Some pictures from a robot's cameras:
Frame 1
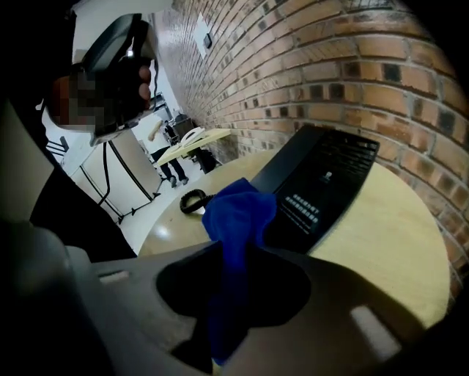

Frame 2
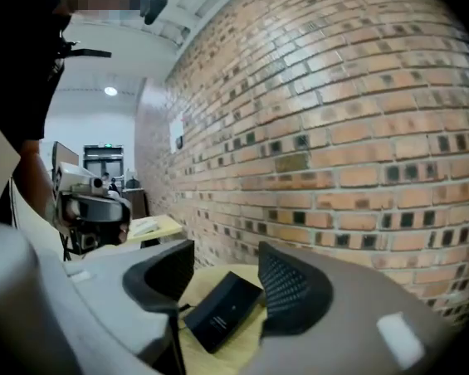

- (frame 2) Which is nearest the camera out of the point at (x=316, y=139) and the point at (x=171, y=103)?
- The point at (x=316, y=139) is nearer the lens.
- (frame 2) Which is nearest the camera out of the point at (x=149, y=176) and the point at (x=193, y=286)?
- The point at (x=193, y=286), I think.
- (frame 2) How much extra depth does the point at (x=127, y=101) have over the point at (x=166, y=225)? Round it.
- About 295 centimetres further away.
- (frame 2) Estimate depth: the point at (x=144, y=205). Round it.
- Somewhere near 237 centimetres.
